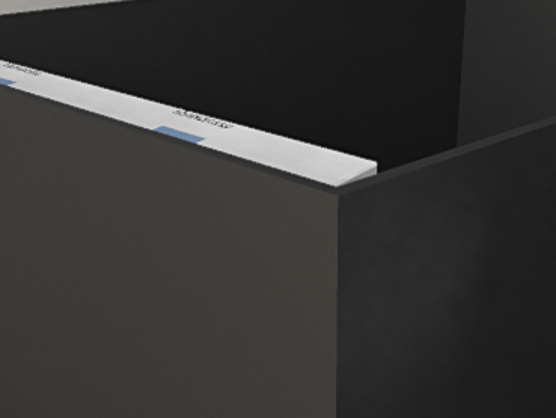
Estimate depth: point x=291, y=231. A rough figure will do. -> 26 cm
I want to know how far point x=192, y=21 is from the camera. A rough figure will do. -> 69 cm
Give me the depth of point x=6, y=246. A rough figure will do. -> 41 cm
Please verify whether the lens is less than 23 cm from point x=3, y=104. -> no
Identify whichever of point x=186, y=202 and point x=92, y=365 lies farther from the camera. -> point x=92, y=365
